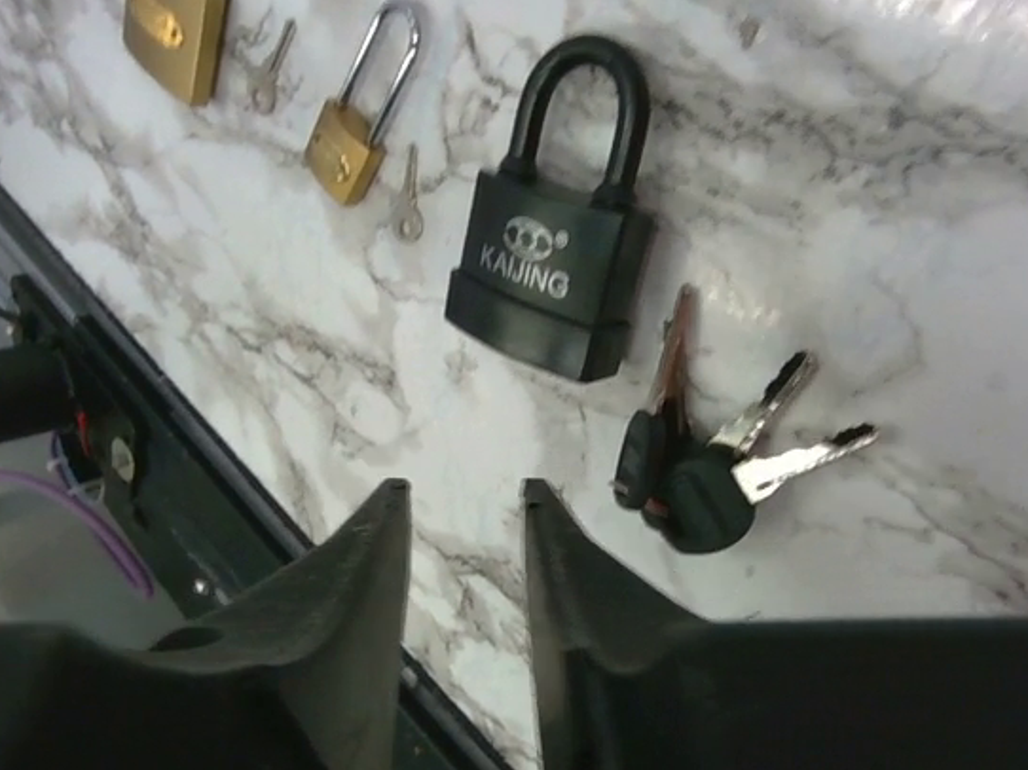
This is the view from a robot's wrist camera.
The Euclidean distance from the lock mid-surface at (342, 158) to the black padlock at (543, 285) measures 4.3 inches.
